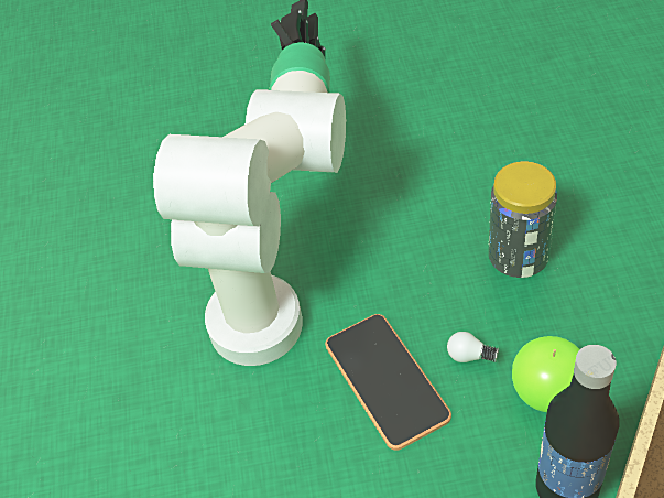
For the phone @ (388, 381) and the bottle @ (578, 435), which is farther from the camera?
phone
Who's farther from the camera here, the spot at (475, 195) or the spot at (564, 347)?
spot at (475, 195)
How much distance separates the camera from the bulb @ (469, 348)? I need it in m. No need to be exact. Number only.
0.98
Say the depth of the spot at (53, 0). I need it in m. No need to be exact. Number only.
1.49
Estimate how far from the lens the spot at (273, 117) is. I need it in m. No need to be exact. Number only.
0.92
Please tell me the depth of the spot at (50, 68) as seen from the camera. I need it in m. No need to be exact. Number only.
1.38
Checking: how far is the spot at (574, 144) from my camera right now? I need it in m. No need to be exact. Number only.
1.18
How far off is the spot at (528, 151) from whoever took this picture? I need it in m. No need to be exact. Number only.
1.18
